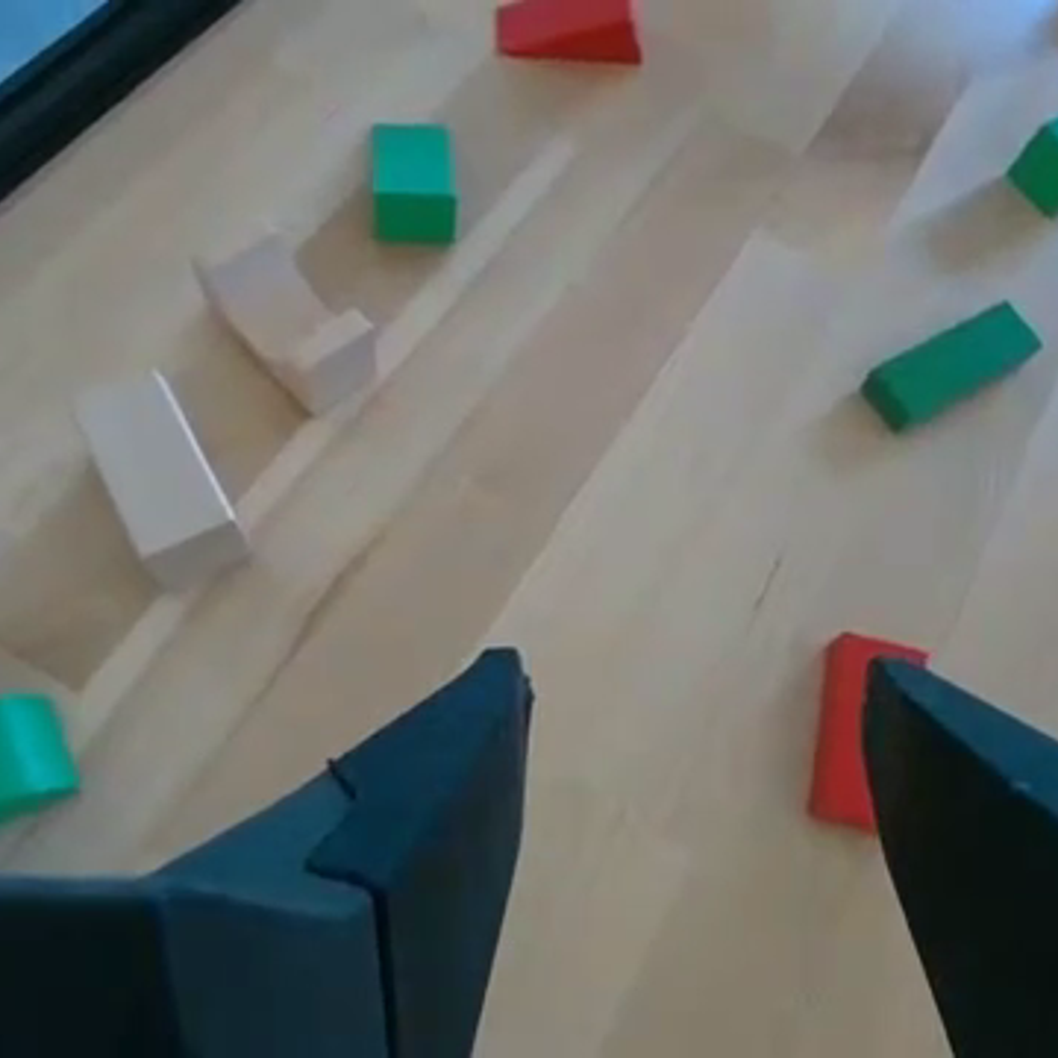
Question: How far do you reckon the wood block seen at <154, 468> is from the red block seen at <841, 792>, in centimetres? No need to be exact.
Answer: 24 cm

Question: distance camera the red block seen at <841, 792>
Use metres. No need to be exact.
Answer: 0.30 m

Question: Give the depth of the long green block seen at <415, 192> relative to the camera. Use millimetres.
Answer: 358 mm

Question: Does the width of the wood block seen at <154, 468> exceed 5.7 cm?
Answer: no

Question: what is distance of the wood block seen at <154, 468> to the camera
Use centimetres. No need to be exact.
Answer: 29 cm

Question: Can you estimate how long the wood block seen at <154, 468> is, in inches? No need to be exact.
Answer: 3 in

